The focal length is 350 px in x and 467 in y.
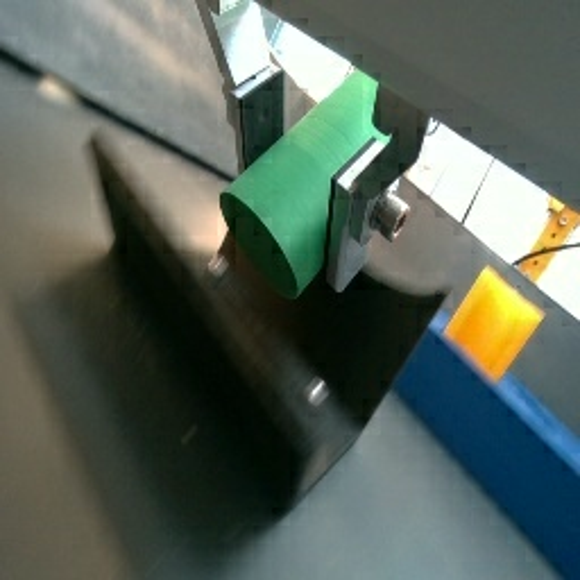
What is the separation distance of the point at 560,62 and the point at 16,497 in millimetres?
116

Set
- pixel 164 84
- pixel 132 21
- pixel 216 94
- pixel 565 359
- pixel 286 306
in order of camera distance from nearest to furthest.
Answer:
pixel 286 306 < pixel 132 21 < pixel 164 84 < pixel 216 94 < pixel 565 359

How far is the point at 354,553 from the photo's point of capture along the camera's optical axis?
0.127 meters

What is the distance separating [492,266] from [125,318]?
559mm

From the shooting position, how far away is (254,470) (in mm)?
125

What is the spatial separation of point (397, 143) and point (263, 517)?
0.095m

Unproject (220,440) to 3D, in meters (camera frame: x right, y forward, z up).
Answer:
(-0.022, 0.125, -0.040)

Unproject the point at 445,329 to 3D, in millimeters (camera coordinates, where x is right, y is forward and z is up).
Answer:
(136, 295, -25)

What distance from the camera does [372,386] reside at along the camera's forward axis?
177mm

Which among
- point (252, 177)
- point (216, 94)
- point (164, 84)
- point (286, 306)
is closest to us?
point (252, 177)

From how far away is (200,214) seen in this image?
11.33 inches

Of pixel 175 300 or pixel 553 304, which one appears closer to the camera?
pixel 175 300

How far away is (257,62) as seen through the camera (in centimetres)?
13.0

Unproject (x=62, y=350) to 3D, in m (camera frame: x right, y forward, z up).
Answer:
(-0.068, 0.109, -0.014)

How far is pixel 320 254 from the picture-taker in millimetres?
129

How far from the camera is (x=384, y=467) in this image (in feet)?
0.608

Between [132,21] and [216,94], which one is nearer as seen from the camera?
[132,21]

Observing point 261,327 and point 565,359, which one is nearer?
point 261,327

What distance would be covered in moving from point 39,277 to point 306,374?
0.122m

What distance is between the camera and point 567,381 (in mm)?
482

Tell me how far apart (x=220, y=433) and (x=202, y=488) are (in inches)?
0.86

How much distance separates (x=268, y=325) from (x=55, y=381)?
0.114 m

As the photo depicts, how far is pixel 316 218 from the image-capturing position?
0.405ft
